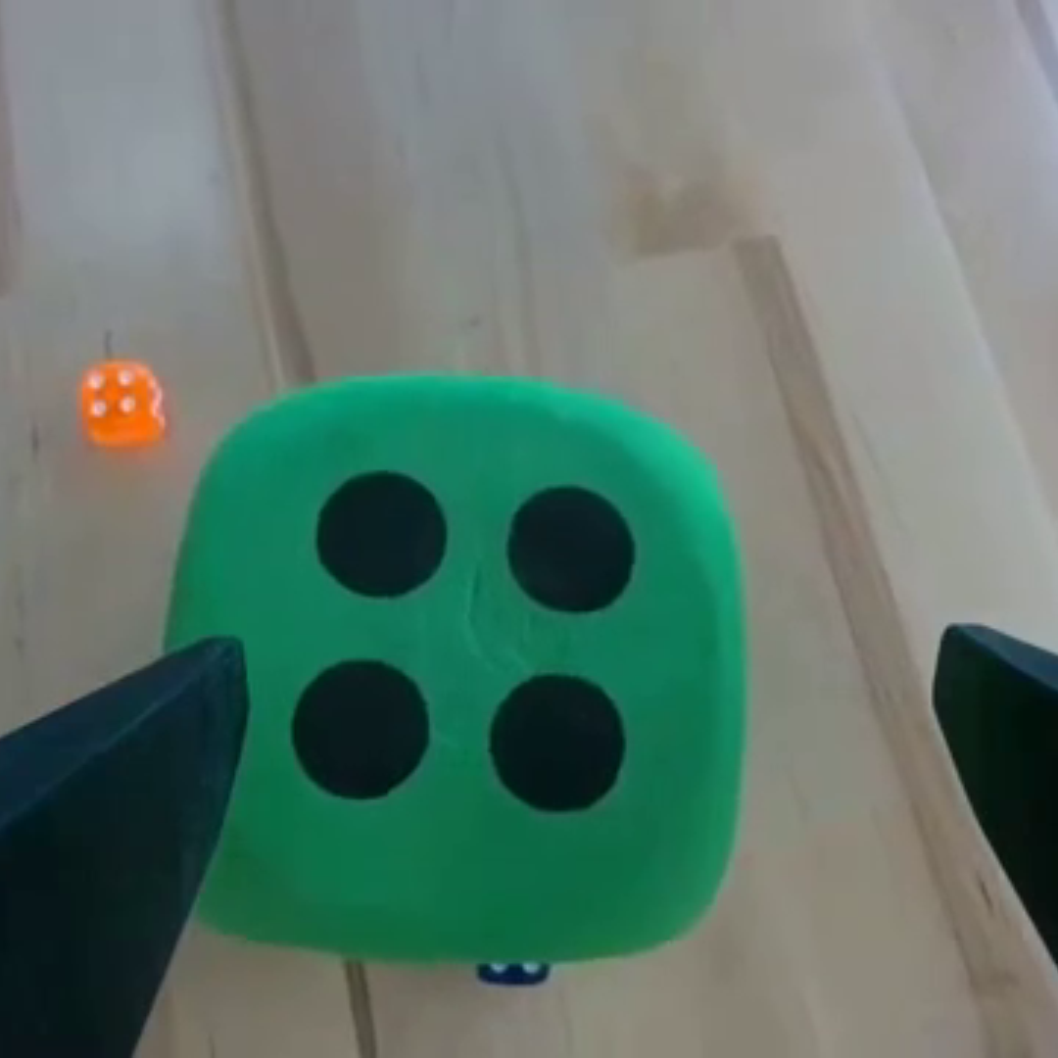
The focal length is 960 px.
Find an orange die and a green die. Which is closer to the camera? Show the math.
Orange die: at (121, 392), depth ≈ 19.7 cm
Green die: at (459, 556), depth ≈ 12.8 cm
Depths: 12.8 < 19.7
Closer: green die
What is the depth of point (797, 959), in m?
0.192
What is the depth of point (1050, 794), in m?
0.088
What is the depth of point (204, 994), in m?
0.182
